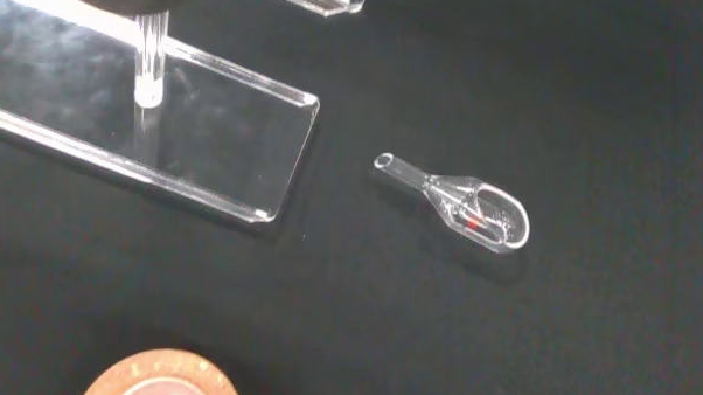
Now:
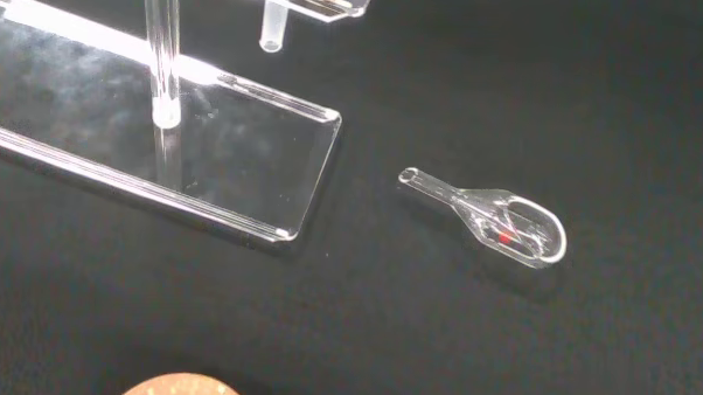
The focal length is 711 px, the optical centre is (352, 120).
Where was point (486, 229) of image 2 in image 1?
[455, 215]
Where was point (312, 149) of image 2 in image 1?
[290, 132]
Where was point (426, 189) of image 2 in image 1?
[400, 175]
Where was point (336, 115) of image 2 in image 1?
[314, 99]
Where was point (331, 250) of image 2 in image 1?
[308, 232]
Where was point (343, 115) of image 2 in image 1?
[321, 100]
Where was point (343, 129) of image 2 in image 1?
[321, 113]
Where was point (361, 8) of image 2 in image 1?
[359, 4]
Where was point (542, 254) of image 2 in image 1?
[506, 239]
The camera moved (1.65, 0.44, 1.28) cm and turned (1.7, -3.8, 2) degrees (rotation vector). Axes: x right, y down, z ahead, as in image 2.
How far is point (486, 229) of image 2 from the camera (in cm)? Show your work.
Match in image 1: (455, 215)
Lens distortion: small
Corrected for the turn = (455, 215) rotated by (-1.7, 3.8, -2) degrees = (508, 233)
Parallax in x = 508 − 486 = 22 px
Pixels from centre = 508 − 352 = 156 px
Depth = (focal length × move right − pixels from centre × move ahead) / parallax = (711 × 1.65 − 156 × 1.28) / 22 = (1173.15 − 199.68) / 22 = 973.47 / 22 = 44.2 cm
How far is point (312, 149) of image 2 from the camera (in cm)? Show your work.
Match in image 1: (290, 132)
Lens distortion: small
Corrected for the turn = (290, 132) rotated by (-1.7, 3.8, -2) degrees = (338, 154)
Parallax in x = 338 − 312 = 26 px
Pixels from centre = 338 − 352 = -14 px
Depth = (focal length × move right − pixels from centre × move ahead) / parallax = (711 × 1.65 − (-14) × 1.28) / 26 = (1173.15 − (-17.92)) / 26 = 1191.07 / 26 = 45.8 cm
